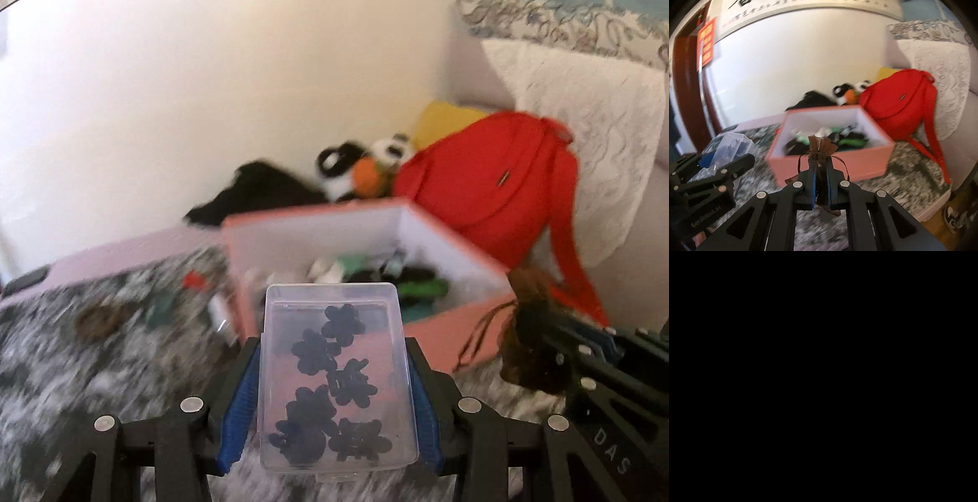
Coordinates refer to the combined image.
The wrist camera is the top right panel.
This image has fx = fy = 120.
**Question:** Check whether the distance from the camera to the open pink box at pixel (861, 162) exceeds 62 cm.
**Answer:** no

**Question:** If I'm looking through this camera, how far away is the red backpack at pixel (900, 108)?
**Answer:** The depth is 47 cm.

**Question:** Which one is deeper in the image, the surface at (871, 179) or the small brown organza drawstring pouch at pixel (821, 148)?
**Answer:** The surface at (871, 179) lies farther out.

